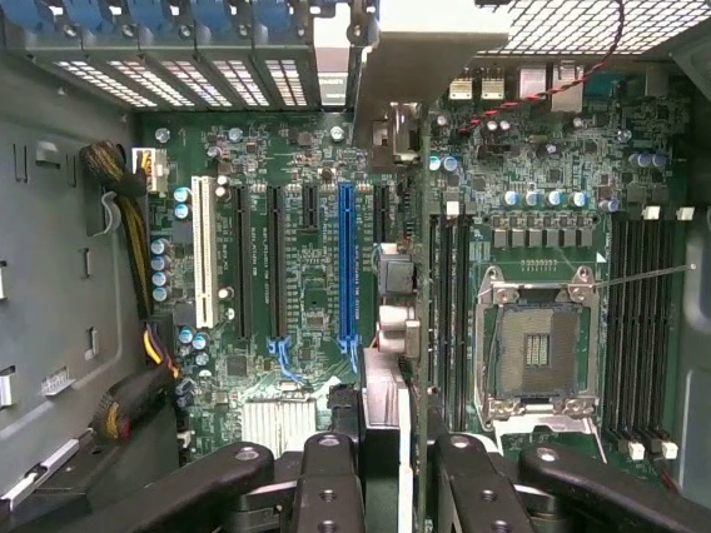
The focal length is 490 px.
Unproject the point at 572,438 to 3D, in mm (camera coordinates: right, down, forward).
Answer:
(135, 107, 305)

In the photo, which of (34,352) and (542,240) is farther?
(542,240)

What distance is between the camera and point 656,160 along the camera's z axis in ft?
0.931

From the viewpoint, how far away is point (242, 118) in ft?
0.925

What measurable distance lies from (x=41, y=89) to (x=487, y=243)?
0.768 feet

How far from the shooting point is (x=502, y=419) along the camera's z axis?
29.8cm

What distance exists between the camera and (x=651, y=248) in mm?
293

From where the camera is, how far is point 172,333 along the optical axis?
0.944ft

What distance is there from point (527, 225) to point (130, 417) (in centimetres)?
23.7

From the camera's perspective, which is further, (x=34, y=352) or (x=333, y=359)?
(x=333, y=359)

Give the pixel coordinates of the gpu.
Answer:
(389, 315)

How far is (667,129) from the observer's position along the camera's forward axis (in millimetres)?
290

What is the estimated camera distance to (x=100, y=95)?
0.236 meters

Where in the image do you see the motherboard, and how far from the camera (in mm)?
(545, 204), 291 mm

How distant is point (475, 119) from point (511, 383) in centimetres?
15.9

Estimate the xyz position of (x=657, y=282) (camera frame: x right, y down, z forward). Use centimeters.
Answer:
(18.4, 1.0, 29.7)

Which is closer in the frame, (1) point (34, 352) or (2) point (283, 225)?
(1) point (34, 352)

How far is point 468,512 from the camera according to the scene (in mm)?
80

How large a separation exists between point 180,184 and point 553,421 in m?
0.262

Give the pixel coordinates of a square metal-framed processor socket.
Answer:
[535,349]
